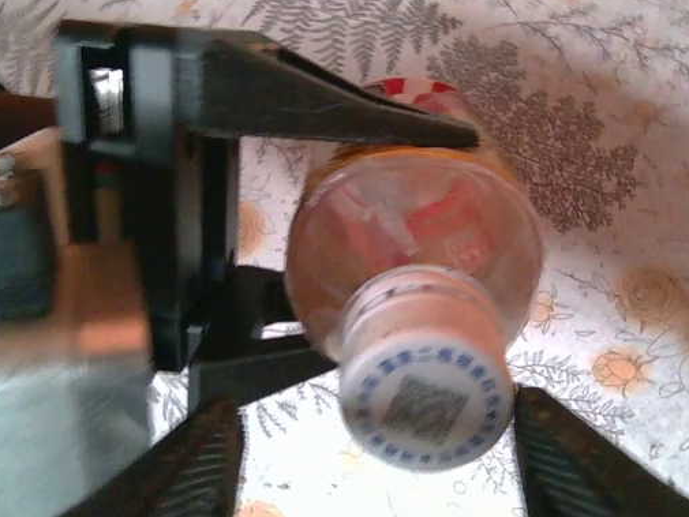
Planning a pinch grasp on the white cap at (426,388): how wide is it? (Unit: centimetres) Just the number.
2.6
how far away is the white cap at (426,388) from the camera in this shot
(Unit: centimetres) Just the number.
8.4
